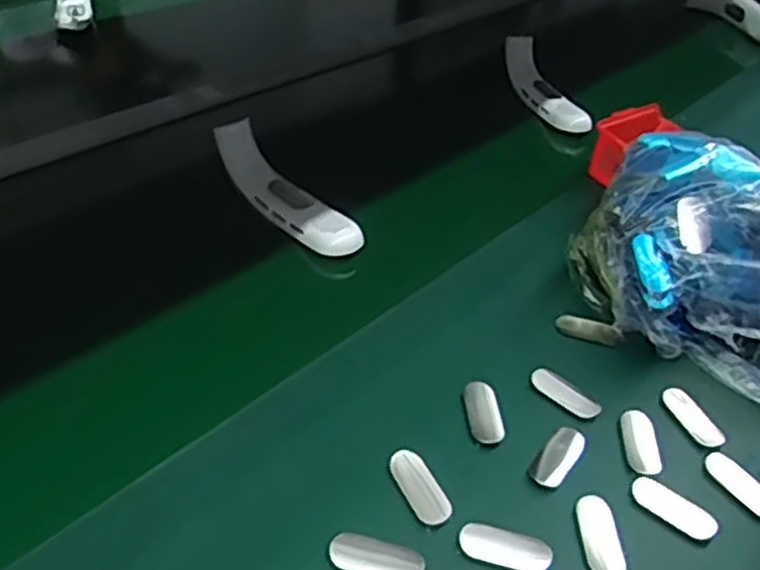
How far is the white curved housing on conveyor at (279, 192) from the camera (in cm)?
75.4
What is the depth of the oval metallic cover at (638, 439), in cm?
56.3
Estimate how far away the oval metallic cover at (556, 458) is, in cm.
54.2
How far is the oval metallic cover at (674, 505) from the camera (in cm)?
52.0
